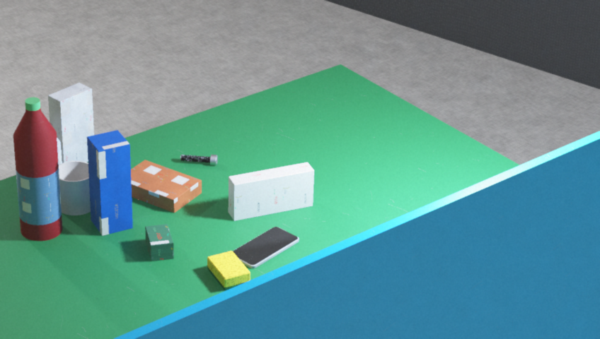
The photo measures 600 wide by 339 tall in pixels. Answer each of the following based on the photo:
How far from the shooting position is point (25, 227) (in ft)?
10.287

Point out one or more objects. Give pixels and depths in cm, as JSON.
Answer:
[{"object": "mug", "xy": [74, 188], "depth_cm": 319.7}]

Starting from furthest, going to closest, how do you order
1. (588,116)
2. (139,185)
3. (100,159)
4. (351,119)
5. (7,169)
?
(588,116) > (7,169) > (351,119) > (139,185) > (100,159)

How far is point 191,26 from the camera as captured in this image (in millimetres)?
5620

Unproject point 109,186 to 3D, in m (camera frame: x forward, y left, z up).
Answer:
(3.113, 0.397, -0.035)

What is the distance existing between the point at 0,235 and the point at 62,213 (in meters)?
0.150

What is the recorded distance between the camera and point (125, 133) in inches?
192.90

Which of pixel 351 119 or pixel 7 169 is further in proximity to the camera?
pixel 7 169

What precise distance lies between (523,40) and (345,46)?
0.649 metres

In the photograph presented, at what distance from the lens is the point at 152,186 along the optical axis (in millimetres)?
3280

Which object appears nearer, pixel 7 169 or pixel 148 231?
pixel 148 231

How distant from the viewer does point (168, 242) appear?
3.076 meters

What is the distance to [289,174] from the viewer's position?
10.590ft

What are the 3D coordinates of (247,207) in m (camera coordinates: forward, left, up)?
(3.224, 0.114, -0.082)

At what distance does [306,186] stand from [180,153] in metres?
0.372

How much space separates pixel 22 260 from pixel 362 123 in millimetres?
956

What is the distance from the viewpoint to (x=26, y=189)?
308.1 centimetres

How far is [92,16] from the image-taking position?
18.607 feet
